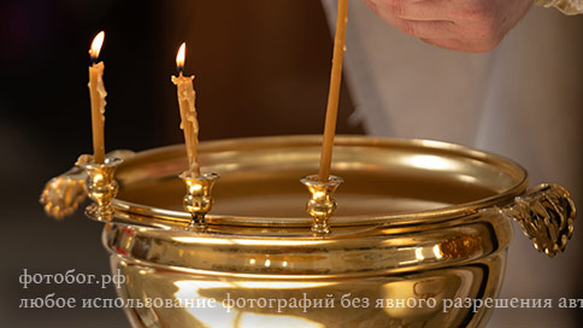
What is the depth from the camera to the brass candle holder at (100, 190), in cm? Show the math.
Opposite edges: (108, 157), (101, 222)
Actual size parallel to the image plane ≈ 4.6 cm
Apparent size = √((108 - 101)² + (222 - 157)²) = 65 px
Focal length ≈ 3040 px
Depth = focal length · actual size / apparent size = 3040 · 4.6 / 65 = 215.1 cm
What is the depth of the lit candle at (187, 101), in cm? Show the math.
Opposite edges: (177, 50), (199, 175)
Actual size parallel to the image plane ≈ 8.8 cm
Apparent size = √((199 - 177)² + (175 - 50)²) = 127 px
Depth = focal length · actual size / apparent size = 3040 · 8.8 / 127 = 210.6 cm
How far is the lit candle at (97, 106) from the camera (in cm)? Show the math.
Opposite edges: (95, 35), (99, 164)
Actual size parallel to the image plane ≈ 9.2 cm
Apparent size = √((99 - 95)² + (164 - 35)²) = 129 px
Depth = focal length · actual size / apparent size = 3040 · 9.2 / 129 = 216.8 cm
